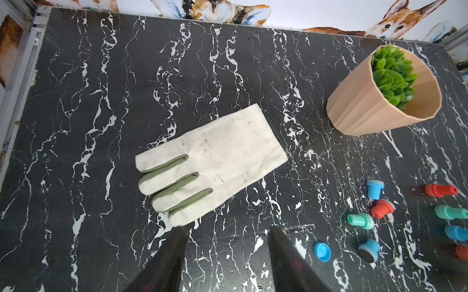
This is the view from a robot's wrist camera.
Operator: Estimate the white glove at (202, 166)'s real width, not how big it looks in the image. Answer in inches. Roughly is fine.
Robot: 5
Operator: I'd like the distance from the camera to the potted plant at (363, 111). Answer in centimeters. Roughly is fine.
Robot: 29
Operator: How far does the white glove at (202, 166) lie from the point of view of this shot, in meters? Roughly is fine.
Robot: 0.29
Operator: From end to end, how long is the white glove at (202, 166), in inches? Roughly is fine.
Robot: 10
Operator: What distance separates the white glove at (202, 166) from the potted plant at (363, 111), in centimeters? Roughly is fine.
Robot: 30
